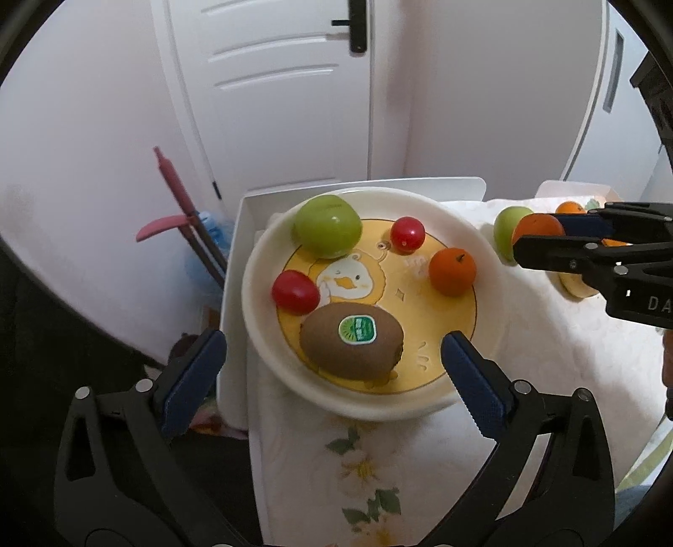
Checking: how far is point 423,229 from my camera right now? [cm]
Maybe 21.5 centimeters.
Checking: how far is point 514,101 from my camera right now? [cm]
Maybe 41.1 centimeters.
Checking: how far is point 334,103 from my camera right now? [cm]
Maybe 92.3 centimeters.
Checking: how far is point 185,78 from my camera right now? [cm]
Maybe 69.7 centimeters.
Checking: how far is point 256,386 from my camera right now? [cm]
Maybe 15.3 centimeters.
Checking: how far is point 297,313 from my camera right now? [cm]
Maybe 17.9 centimeters.
